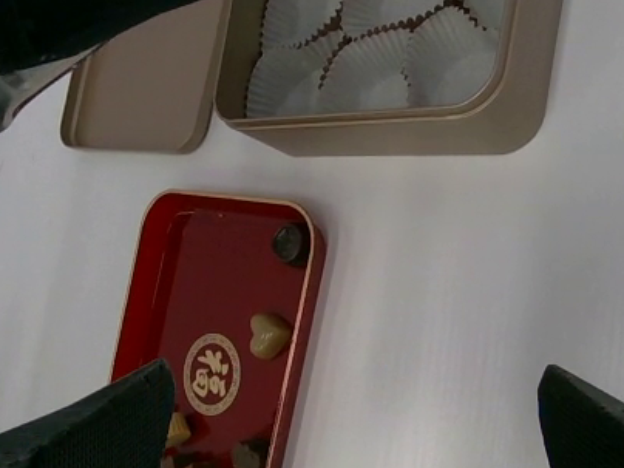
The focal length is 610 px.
**Which direction of camera yaw, right or left, would bring the gold emblem closer to the middle of the image?**
Left

**Hit the red tray seen at (x=206, y=271) sideways toward the farthest side edge of the frame. Which way is that, right or left?**
Right

